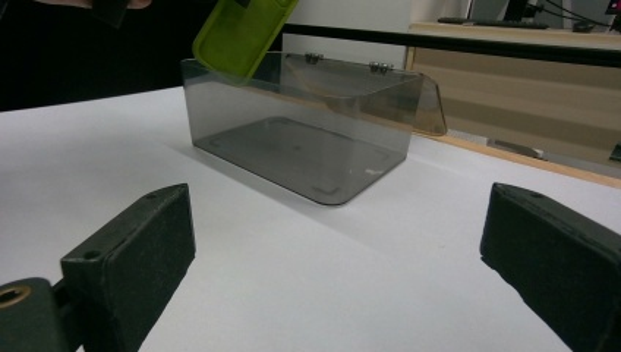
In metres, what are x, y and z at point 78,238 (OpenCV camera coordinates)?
(-0.171, 0.046, 0.233)

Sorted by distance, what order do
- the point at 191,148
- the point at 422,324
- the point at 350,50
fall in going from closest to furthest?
the point at 422,324 < the point at 191,148 < the point at 350,50

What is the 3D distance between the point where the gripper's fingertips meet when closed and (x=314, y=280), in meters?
0.11

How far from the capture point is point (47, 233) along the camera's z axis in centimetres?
23.6

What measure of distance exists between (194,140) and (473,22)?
1.45 metres

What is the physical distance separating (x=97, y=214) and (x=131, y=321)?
0.783 ft

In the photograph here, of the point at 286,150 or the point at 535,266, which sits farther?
the point at 286,150

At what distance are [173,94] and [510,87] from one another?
1.25 meters

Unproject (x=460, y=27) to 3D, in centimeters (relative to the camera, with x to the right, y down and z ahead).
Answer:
(61.0, -60.0, 128.0)

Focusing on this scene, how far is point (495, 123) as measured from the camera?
1.34 m

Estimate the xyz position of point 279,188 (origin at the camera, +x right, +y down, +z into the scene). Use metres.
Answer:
(-0.030, 0.012, 0.308)

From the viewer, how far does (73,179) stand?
30.7 cm

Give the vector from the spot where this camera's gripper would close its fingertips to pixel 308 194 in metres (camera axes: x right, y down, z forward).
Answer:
(-0.010, 0.010, 0.176)

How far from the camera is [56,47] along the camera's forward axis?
76.2 cm

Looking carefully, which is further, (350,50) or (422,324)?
(350,50)

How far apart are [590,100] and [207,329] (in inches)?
56.92

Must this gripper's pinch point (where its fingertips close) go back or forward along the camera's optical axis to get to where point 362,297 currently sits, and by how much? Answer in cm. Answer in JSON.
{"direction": "forward", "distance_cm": 8.3}

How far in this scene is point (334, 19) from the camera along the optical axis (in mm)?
1568

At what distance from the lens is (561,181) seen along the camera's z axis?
0.34m

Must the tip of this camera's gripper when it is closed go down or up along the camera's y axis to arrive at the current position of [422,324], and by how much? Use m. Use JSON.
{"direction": "down", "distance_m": 0.078}

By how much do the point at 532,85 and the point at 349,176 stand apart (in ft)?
4.20

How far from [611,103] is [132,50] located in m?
1.55

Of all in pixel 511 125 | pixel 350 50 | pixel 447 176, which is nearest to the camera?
pixel 447 176

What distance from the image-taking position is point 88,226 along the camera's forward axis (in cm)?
24.5

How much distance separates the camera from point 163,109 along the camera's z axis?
0.52 m

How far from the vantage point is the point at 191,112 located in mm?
366

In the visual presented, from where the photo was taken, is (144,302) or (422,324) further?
(422,324)
